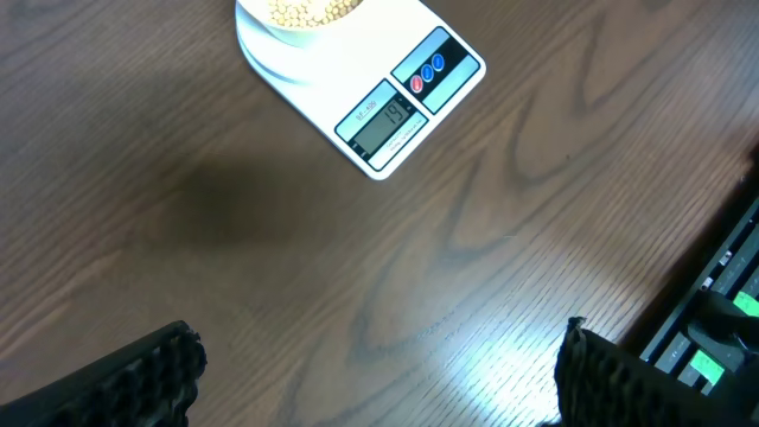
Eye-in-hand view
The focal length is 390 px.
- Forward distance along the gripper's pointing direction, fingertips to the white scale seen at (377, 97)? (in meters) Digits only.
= 0.280
